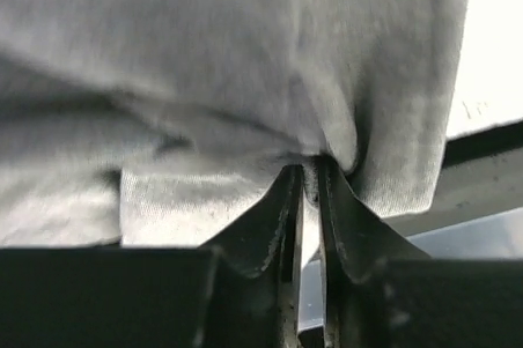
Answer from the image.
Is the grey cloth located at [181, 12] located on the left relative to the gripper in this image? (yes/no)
yes
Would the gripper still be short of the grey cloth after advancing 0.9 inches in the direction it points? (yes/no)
no
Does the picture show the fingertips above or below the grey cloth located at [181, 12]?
below
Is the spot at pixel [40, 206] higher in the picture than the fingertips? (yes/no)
no
